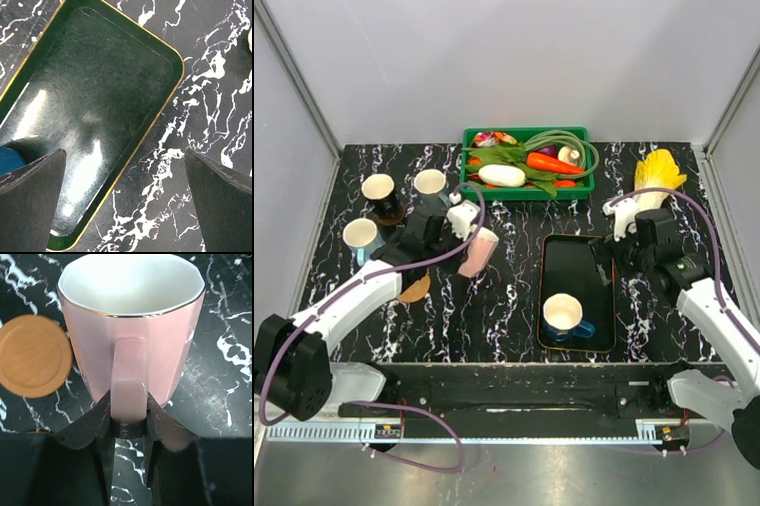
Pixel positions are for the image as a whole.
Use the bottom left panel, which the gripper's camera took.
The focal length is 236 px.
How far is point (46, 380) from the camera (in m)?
0.256
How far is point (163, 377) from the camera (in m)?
0.139
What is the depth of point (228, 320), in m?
0.255
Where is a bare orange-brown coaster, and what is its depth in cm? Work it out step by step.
Location: (31, 355)
Edges: (2, 327), (61, 385)
Span in pixels = √((61 - 2)² + (385 - 327)²) = 83 px
Physical span ≈ 9.0 cm
Distance from the camera = focal length × physical span / span in pixels = 236 × 9.0 / 83 = 25.6 cm
